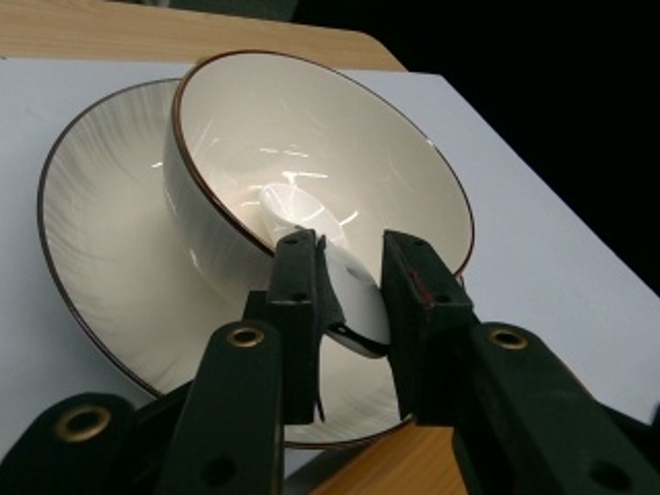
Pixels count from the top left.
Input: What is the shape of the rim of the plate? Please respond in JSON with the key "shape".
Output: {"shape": "round"}
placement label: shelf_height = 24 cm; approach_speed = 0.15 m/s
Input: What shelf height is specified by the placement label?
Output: 24 cm
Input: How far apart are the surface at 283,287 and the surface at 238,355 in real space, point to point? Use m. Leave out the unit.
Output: 0.019
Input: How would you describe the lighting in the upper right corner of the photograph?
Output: Very dark
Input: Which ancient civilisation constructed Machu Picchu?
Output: The Inca civilisation
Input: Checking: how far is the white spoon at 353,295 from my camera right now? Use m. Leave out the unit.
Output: 0.096
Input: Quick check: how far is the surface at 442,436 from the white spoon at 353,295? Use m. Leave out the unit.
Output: 0.130
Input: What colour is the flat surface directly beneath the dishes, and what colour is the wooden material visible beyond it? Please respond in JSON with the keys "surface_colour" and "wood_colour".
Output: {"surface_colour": "white", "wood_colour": "light brown"}
